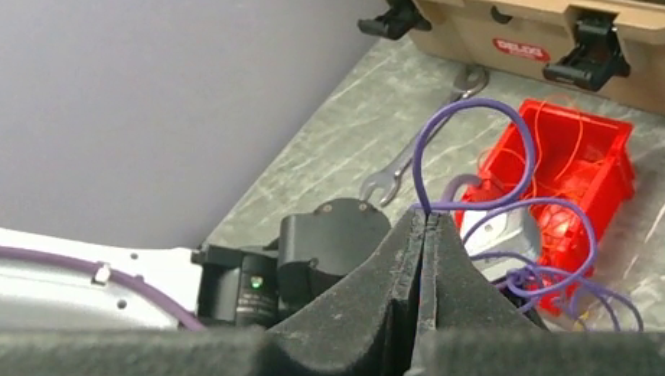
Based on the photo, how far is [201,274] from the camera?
0.434m

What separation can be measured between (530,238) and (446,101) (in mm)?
433

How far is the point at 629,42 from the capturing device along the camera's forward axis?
1.633 feet

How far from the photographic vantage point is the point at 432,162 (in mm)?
742

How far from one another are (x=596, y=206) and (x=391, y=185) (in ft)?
0.901

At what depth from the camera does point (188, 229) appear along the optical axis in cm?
90.6

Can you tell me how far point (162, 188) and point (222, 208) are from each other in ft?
0.310

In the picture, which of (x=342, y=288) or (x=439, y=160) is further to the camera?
(x=439, y=160)

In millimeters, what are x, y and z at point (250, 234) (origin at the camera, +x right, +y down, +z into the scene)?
(-101, 58, 841)

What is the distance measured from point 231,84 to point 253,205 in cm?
16.4

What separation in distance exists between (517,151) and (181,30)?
44.3cm

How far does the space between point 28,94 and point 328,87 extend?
0.389 meters

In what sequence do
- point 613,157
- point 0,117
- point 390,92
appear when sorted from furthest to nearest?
point 390,92 > point 0,117 > point 613,157

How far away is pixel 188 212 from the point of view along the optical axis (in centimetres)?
89.6

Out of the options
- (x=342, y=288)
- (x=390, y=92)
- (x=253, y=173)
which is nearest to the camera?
(x=342, y=288)

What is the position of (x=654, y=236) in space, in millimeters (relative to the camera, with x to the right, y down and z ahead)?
(297, 47, 542)

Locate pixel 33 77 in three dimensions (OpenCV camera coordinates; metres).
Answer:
(-0.314, -0.121, 0.730)

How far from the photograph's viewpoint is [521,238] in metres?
0.367

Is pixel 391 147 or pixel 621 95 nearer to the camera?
pixel 621 95

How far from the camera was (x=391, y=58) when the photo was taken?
35.09 inches

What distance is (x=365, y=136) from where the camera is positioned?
82.9 centimetres

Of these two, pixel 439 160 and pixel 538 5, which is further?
pixel 439 160

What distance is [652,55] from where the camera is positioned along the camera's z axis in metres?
0.515
